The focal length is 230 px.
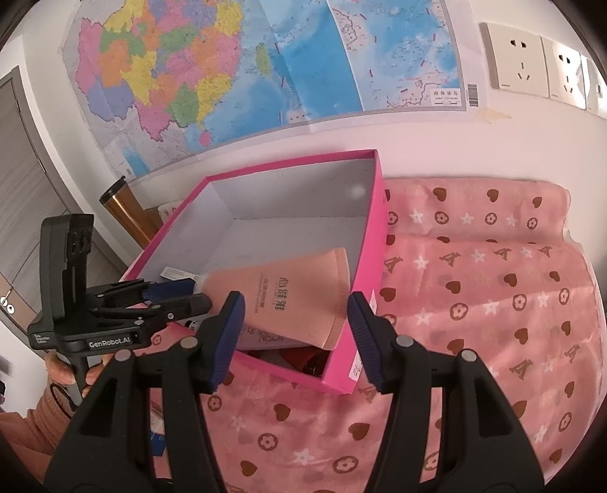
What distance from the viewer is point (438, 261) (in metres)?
0.240

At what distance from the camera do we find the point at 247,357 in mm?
132

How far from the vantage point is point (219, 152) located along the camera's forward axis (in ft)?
1.256

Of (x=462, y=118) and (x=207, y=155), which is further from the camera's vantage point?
(x=207, y=155)

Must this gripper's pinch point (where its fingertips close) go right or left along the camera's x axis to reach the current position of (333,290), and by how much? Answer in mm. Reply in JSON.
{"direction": "right", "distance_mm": 20}

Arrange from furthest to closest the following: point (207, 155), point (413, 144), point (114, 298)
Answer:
point (207, 155) > point (413, 144) > point (114, 298)

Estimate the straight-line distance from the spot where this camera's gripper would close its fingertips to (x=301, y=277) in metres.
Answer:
0.014

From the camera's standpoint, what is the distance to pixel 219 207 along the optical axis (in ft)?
1.356

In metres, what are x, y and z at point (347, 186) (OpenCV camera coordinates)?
(0.070, -0.068, 0.298)

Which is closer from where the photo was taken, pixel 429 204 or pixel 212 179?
pixel 429 204

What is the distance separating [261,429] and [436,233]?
0.312 metres

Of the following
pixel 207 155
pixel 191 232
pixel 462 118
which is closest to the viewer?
pixel 462 118

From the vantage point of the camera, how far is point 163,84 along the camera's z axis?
0.304 m

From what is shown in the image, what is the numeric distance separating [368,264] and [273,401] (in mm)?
164

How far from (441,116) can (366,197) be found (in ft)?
0.488

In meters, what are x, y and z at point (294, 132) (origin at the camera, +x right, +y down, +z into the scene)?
(0.000, -0.150, 0.306)

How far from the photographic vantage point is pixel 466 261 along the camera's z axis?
0.223 m

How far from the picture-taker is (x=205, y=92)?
0.979 feet

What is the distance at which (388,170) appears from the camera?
0.964 feet

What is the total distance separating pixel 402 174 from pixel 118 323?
13.84 inches

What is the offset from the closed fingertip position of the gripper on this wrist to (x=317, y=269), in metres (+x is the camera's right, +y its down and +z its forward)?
(0.012, -0.019, 0.001)

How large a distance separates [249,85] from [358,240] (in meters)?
0.262

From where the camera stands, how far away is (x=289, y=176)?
0.320 m

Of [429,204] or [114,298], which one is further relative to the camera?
[429,204]

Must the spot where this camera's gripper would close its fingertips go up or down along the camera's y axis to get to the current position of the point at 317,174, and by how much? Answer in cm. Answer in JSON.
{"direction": "up", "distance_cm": 12.1}

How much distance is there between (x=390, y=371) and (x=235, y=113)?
366 mm

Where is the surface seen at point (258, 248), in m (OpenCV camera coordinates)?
(-0.056, 0.017, 0.363)
